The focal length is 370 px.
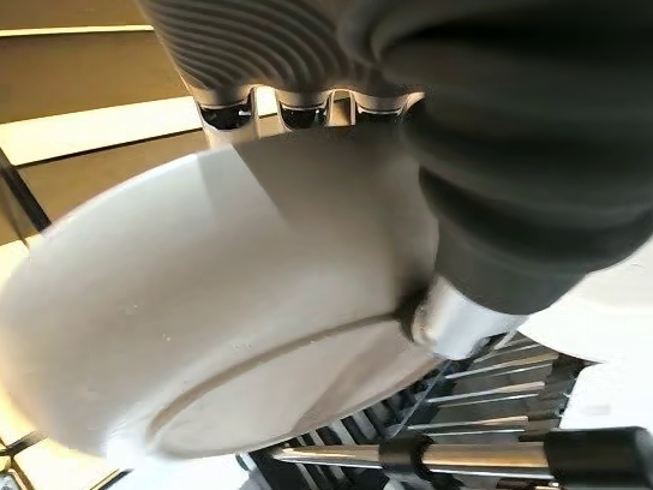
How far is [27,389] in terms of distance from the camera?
0.301 ft

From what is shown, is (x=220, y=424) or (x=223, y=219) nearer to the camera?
(x=223, y=219)

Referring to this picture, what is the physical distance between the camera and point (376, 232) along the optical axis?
3.67 inches

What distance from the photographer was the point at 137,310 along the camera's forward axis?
8.6 cm

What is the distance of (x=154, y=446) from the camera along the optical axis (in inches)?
4.56

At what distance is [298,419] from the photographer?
0.464ft

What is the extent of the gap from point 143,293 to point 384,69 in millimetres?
69

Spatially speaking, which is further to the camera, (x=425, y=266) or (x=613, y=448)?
(x=613, y=448)

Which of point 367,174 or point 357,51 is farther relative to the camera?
point 367,174

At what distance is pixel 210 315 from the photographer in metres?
0.088

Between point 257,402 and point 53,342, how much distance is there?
5.9 cm

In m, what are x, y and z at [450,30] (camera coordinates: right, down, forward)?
(0.016, -0.028, 0.052)

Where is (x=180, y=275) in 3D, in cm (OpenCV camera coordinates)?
(-3.3, 0.7, 8.6)

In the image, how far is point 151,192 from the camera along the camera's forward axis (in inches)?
3.32

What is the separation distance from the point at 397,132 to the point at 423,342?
5.6cm

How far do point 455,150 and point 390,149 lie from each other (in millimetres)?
36

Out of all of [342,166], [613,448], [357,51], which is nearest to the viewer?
[357,51]

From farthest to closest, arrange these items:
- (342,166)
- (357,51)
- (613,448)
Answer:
(613,448) → (342,166) → (357,51)

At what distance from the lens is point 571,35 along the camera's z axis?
4.4 cm

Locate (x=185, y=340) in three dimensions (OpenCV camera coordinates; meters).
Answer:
(-0.034, 0.023, 0.089)

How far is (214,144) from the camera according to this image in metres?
0.124

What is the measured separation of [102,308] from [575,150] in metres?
0.095
